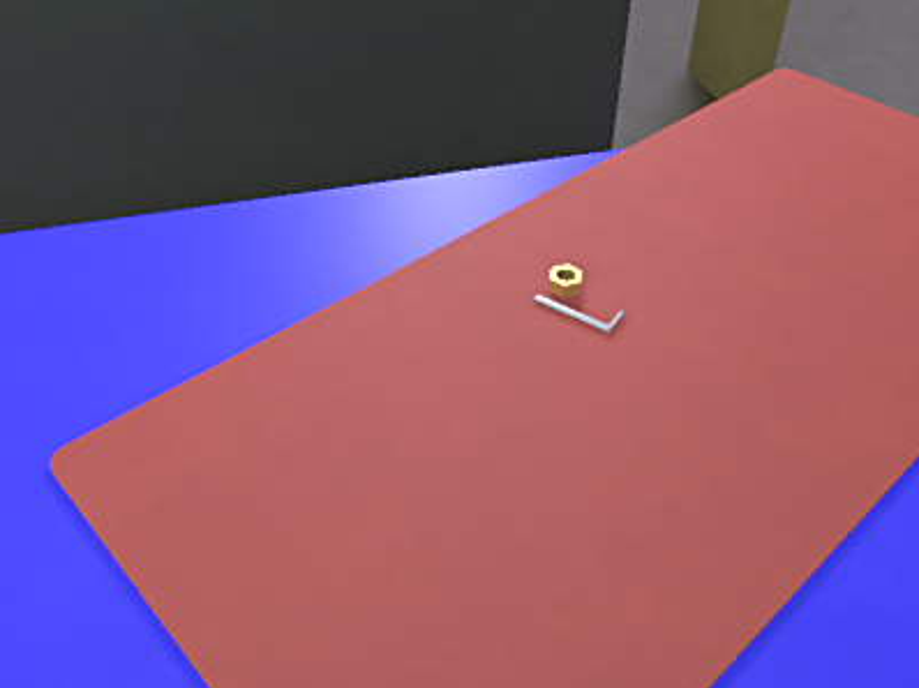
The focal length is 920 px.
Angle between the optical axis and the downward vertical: 47°
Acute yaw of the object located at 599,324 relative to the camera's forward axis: 56°
